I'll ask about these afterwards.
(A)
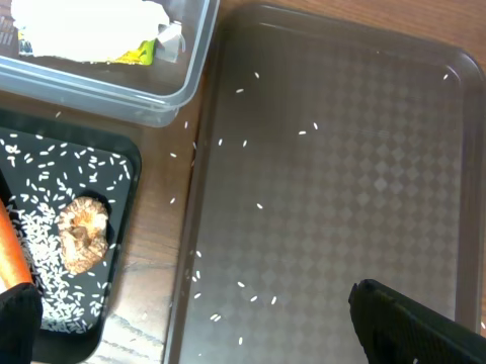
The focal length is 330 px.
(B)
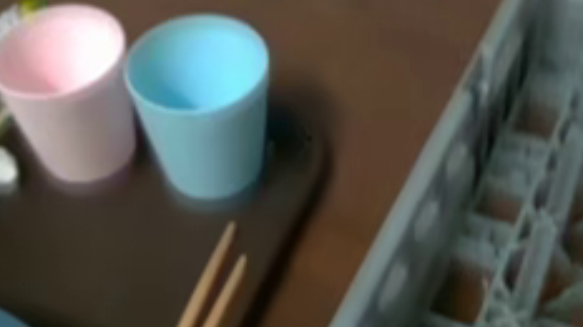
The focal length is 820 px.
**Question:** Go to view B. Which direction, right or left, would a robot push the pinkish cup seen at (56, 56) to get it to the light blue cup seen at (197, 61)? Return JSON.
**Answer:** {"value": "right"}

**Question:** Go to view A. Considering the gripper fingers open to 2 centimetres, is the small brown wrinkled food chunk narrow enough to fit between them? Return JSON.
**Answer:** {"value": false}

